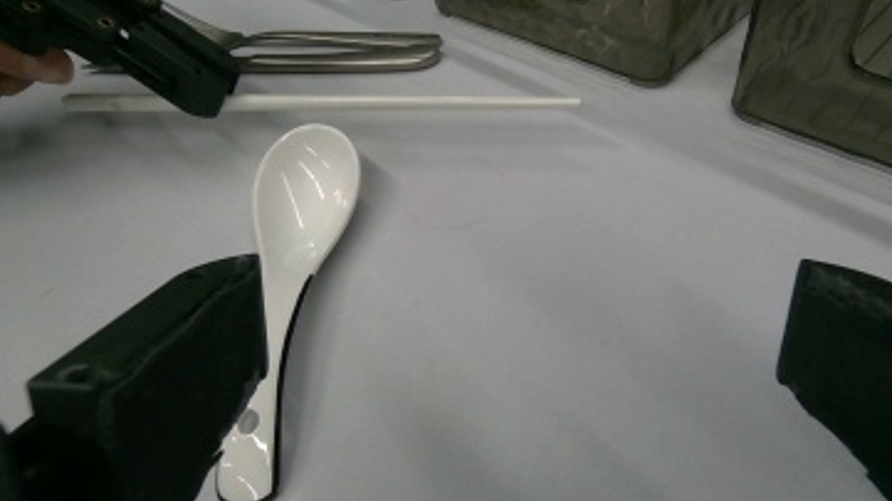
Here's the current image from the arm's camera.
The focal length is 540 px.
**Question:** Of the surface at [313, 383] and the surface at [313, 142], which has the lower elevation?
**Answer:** The surface at [313, 383].

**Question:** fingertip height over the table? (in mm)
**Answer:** 53 mm.

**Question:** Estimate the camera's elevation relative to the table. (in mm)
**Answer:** 141 mm.

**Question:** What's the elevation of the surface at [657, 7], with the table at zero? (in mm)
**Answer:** 34 mm.

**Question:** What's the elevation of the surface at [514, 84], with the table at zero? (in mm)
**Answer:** 0 mm.

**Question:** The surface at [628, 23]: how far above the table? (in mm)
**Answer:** 26 mm.

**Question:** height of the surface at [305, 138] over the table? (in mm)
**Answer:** 22 mm.

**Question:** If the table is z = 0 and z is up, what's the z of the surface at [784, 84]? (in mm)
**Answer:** 18 mm.

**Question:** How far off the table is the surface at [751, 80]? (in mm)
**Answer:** 15 mm.

